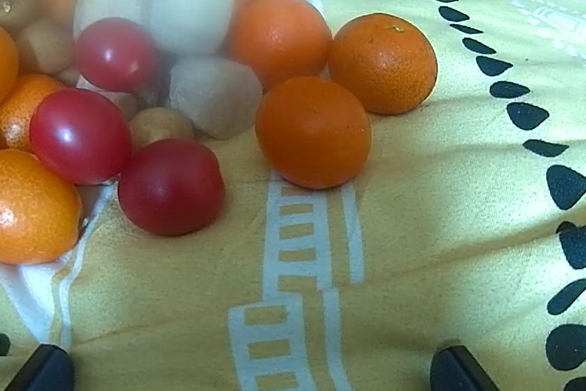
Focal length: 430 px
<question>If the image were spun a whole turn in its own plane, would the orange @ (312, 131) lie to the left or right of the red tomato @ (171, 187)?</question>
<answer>right</answer>
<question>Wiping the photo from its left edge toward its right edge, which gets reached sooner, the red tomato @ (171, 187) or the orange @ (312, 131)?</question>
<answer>the red tomato</answer>
